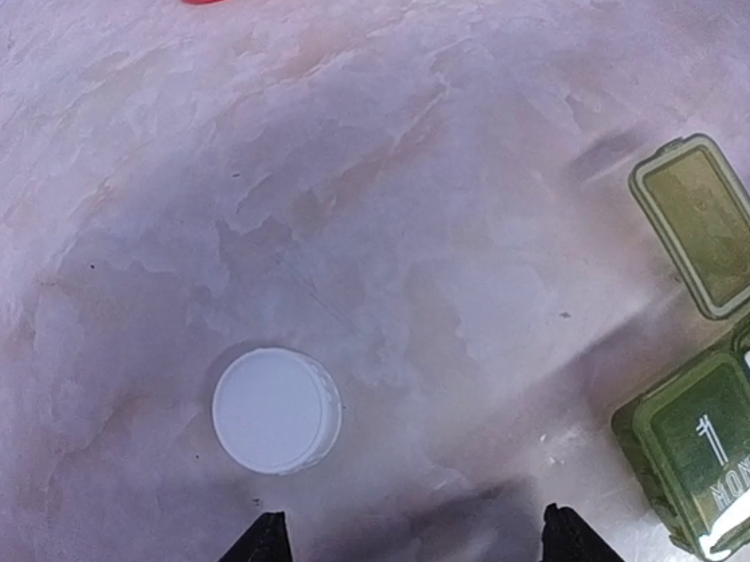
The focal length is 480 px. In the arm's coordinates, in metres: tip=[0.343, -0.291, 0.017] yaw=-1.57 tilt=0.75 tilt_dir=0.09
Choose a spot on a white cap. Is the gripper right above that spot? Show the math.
White cap: at (277, 400)
Going straight down, the gripper lands at: (419, 526)
Offset right in the picture ~ -0.031 m
Offset up in the picture ~ 0.029 m
Picture right, in the arm's axes = (cos(yaw), sin(yaw)) = (cos(-1.57), sin(-1.57)) = (0.001, -1.000)
Picture up, in the arm's axes = (-sin(yaw), cos(yaw)) = (1.000, 0.001)
Move = offset right * picture right + offset up * picture up = -0.031 * (0.001, -1.000) + 0.029 * (1.000, 0.001) = (0.029, 0.031) m
Target = tip + move = (0.343, -0.291) + (0.029, 0.031) = (0.372, -0.260) m
Length of the move = sqrt(0.029**2 + 0.031**2) = 0.042 m
Lined up (within 0.02 m)? 0.042 >= 0.02, so no
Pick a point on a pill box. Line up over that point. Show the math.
Pill box: at (709, 450)
Going straight down, the gripper lands at: (419, 526)
Offset right in the picture ~ 0.060 m
Offset up in the picture ~ 0.014 m
Picture right, in the arm's axes = (cos(yaw), sin(yaw)) = (cos(-1.57), sin(-1.57)) = (0.001, -1.000)
Picture up, in the arm's axes = (-sin(yaw), cos(yaw)) = (1.000, 0.001)
Move = offset right * picture right + offset up * picture up = 0.060 * (0.001, -1.000) + 0.014 * (1.000, 0.001) = (0.014, -0.060) m
Target = tip + move = (0.343, -0.291) + (0.014, -0.060) = (0.357, -0.351) m
Length of the move = sqrt(0.014**2 + (-0.060)**2) = 0.062 m
Lined up before the move (within 0.02 m)? 0.062 >= 0.02, so no
